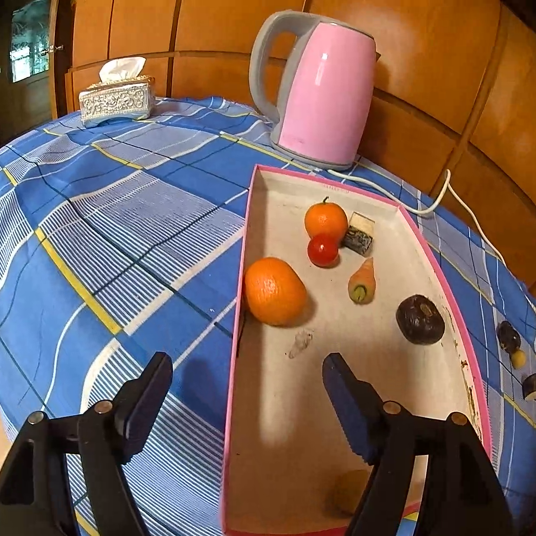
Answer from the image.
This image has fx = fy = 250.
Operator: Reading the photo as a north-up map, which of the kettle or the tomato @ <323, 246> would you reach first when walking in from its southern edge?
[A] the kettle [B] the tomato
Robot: B
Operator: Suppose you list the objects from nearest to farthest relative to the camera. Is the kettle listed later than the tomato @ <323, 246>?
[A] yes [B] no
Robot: A
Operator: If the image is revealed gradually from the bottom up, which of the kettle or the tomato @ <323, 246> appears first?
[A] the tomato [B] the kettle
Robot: A
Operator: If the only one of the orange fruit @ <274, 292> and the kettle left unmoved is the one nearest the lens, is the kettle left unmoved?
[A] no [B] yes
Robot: A
